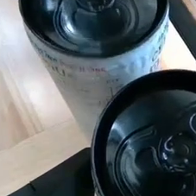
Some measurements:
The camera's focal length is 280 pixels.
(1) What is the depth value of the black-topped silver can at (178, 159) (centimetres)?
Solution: 9 centimetres.
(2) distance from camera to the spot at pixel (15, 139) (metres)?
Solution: 0.30 metres.
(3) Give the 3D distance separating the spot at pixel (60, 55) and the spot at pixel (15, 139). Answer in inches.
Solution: 9 inches.
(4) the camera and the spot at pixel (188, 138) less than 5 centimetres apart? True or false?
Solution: False.
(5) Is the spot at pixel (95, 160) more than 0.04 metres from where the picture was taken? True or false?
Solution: True.
